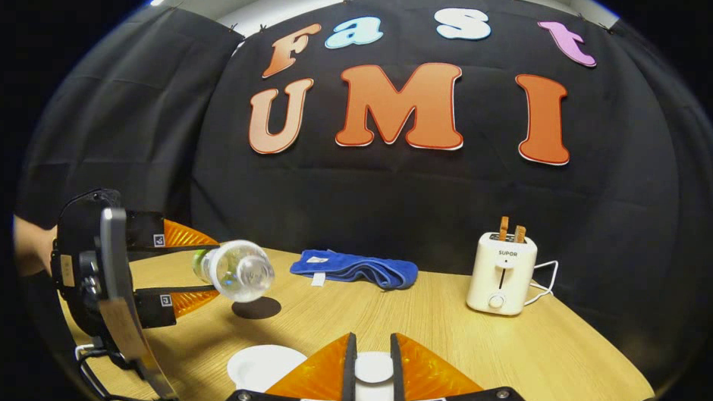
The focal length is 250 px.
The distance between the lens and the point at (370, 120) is 0.652 m.
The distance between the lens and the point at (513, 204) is 0.511 m.
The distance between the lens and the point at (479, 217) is 0.555 m.
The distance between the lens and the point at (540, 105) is 0.440 m.
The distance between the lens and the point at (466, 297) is 0.424 m.
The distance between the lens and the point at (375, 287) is 0.541 m.
